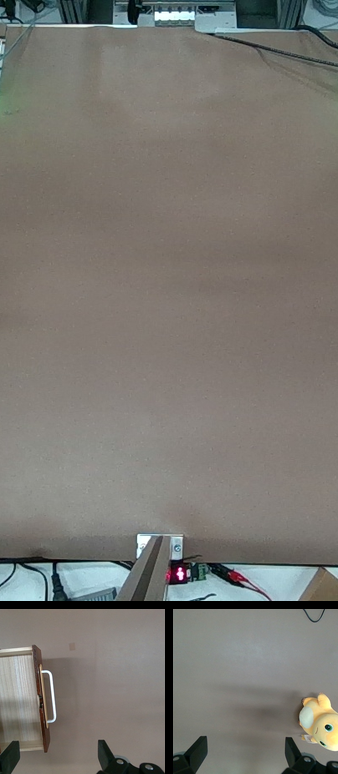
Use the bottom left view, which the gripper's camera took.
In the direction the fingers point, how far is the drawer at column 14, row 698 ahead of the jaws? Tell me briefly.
0.270 meters ahead.
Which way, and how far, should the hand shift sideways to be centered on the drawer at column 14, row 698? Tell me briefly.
0.157 meters to the left.
